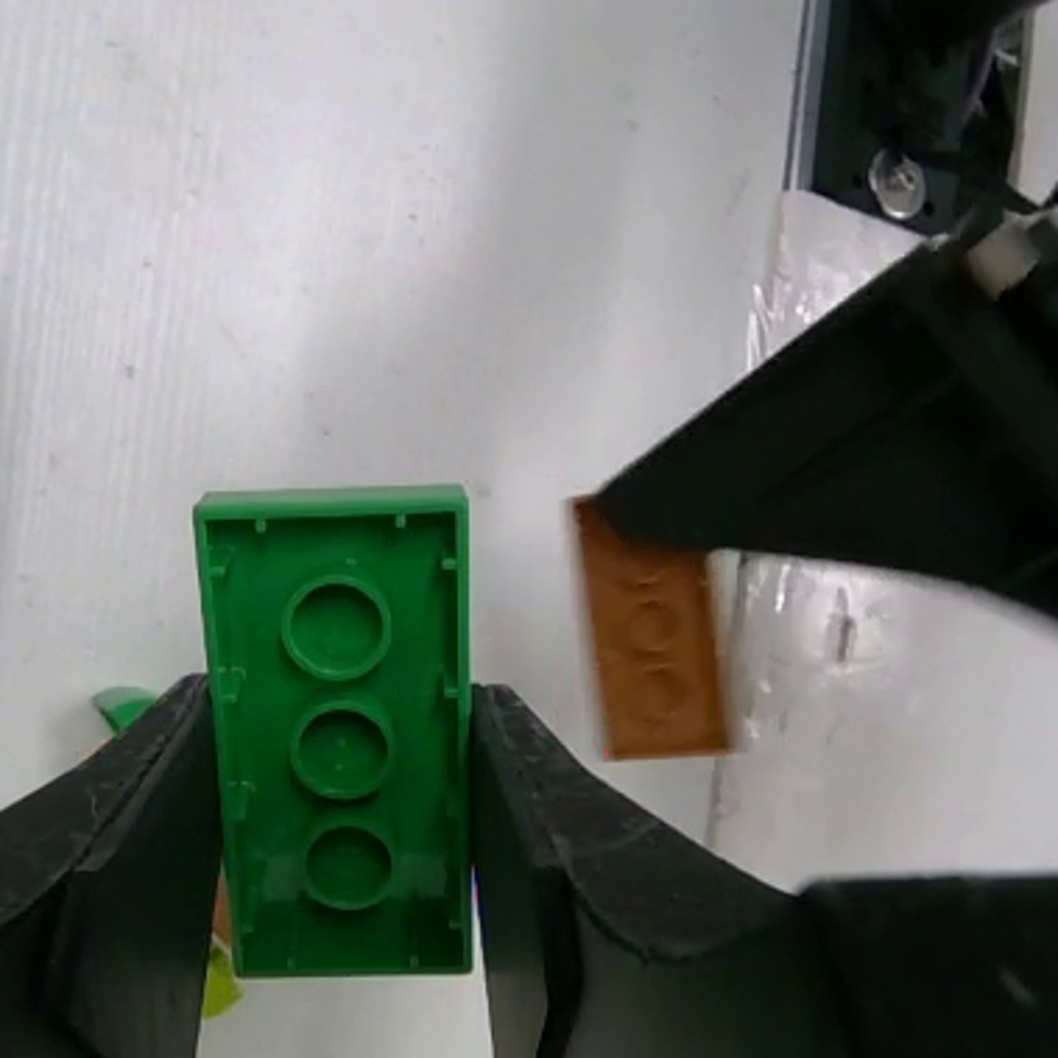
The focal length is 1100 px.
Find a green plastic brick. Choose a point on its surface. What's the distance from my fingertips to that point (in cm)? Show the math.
Where the fingertips would meet: at (344, 704), depth ≈ 14.9 cm
Green plastic brick: at (333, 590), depth ≈ 13.2 cm
Ahead = object depth − fingertip depth = 13.2 − 14.9 = -1.7 cm
Right of the fingertips ≈ -0.1 cm
Down from the fingertips ≈ -1.6 cm
Straight-line distance = √(ahead² + right² + down²) = √((-1.7)² + (-0.1)² + (-1.6)²) = 2.3 cm
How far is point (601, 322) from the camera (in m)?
0.393
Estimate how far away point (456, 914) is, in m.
0.140
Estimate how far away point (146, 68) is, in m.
0.326
